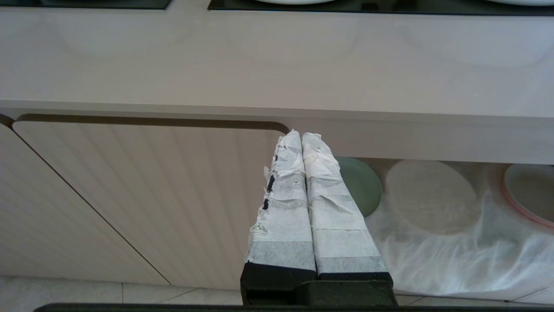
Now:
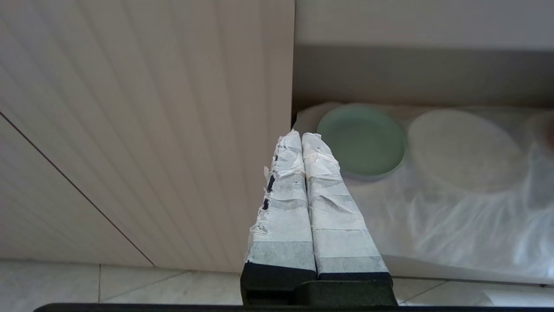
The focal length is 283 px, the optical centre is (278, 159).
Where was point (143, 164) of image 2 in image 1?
[174, 219]
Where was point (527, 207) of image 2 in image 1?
[477, 245]
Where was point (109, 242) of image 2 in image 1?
[135, 267]
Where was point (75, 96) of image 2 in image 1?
[130, 181]
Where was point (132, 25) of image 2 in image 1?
[178, 148]
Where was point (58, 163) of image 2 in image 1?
[106, 216]
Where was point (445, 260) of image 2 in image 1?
[416, 284]
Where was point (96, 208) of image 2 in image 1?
[130, 245]
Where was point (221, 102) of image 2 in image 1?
[236, 187]
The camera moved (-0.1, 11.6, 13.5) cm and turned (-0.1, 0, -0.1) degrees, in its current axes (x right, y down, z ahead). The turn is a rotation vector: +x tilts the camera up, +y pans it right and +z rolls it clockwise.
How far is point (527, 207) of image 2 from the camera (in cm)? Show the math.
Match in image 1: (477, 245)
Lens distortion: small
With the camera's turn undone = (477, 245) rotated by (0.1, 0, 0.1) degrees = (477, 245)
Parallax in x = 477 - 527 = -50 px
Pixels from centre = 477 - 278 = 199 px
Depth = (focal length * move right - pixels from centre * move ahead) / parallax = (283 * (-0.1) - 199 * 13.5) / (-50) = (-28.3 - 2686.5) / (-50) = -2714.8 / (-50) = 54.3 cm
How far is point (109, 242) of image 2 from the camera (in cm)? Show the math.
Match in image 1: (135, 267)
Lens distortion: small
With the camera's turn undone = (135, 267) rotated by (0.1, 0, 0.1) degrees = (135, 266)
Parallax in x = 135 - 109 = 26 px
Pixels from centre = 135 - 278 = -143 px
Depth = (focal length * move right - pixels from centre * move ahead) / parallax = (283 * (-0.1) - (-143) * 13.5) / 26 = (-28.3 - (-1930.5)) / 26 = 1902.2 / 26 = 73.2 cm
